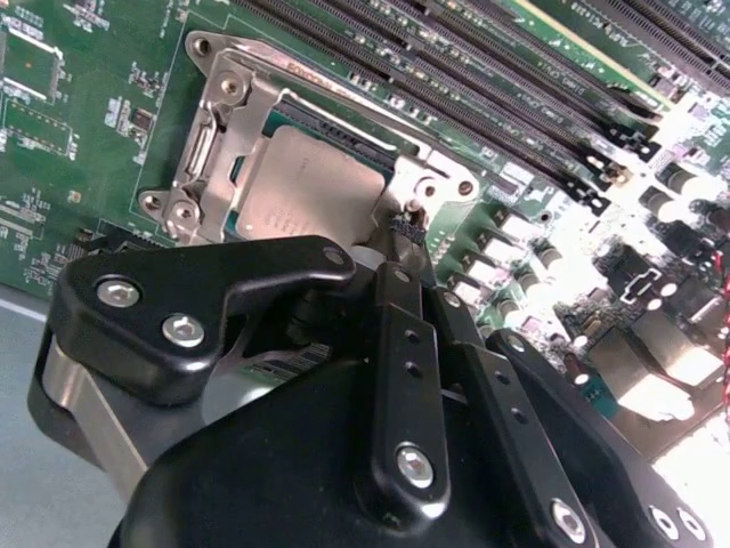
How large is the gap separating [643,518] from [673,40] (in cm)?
12.5

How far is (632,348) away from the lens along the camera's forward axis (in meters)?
0.176

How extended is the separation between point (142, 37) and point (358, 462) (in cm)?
13.5

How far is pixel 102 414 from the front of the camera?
0.067 meters

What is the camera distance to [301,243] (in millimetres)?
111

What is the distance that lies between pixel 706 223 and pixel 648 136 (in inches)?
1.96

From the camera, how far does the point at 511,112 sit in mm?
141

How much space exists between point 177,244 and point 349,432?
121mm

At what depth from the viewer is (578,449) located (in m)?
0.093

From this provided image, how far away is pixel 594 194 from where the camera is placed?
141 millimetres

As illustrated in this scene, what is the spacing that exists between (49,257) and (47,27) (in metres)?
0.082

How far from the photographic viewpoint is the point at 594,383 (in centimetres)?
20.1

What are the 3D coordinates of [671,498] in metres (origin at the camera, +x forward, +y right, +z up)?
(0.083, 0.057, -0.042)

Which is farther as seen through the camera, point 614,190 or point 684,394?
point 684,394

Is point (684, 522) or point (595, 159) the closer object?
point (684, 522)

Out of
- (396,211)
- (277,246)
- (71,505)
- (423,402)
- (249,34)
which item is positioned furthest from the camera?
(71,505)

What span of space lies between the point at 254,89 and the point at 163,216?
0.184ft

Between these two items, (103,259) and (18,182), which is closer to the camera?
(103,259)

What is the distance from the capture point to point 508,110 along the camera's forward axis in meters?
0.141

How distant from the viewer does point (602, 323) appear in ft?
0.614

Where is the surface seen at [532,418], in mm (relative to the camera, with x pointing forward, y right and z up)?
(84, 32, -28)

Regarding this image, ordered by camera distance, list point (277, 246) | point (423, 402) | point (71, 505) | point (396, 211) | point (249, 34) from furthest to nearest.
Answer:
point (71, 505), point (396, 211), point (249, 34), point (277, 246), point (423, 402)

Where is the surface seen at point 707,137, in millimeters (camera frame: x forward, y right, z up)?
(148, 114, 44)
